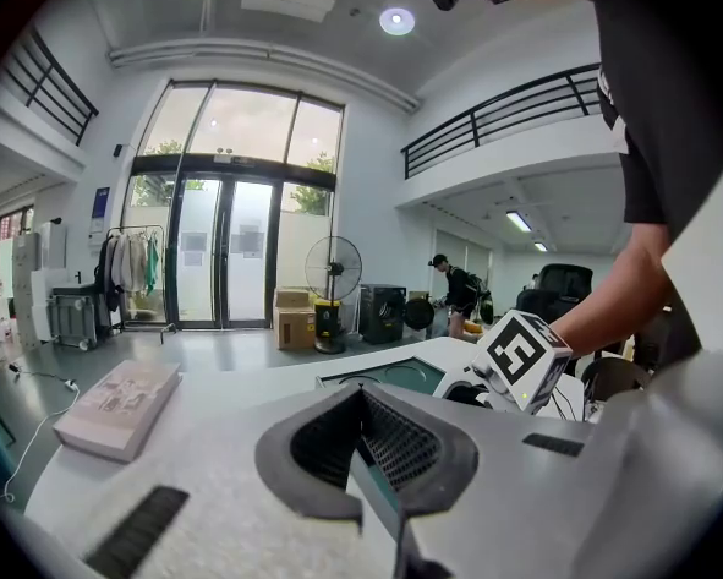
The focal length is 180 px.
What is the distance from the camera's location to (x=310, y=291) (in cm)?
307.6

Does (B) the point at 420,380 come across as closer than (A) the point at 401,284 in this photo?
Yes

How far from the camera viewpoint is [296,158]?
271.5 cm

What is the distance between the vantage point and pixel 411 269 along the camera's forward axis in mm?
3896

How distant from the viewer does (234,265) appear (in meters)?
2.512

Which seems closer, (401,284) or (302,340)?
(302,340)

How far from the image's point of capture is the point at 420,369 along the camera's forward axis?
15.08 inches

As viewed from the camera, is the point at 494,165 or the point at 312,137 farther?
the point at 312,137

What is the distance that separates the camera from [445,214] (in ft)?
13.923

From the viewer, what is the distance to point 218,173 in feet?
6.978

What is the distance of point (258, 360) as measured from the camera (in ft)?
6.178

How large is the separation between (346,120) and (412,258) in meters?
3.097

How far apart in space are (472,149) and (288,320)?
3.365 m

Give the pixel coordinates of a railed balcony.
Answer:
(505, 109)

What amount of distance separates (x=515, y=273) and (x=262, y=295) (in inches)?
277.33

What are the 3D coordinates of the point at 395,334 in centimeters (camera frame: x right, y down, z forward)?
(55.5, 73.2, 290.9)

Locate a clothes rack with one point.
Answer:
(126, 271)

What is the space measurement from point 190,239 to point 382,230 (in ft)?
10.685

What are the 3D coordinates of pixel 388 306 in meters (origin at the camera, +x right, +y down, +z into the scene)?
(0.408, 0.259, 2.767)
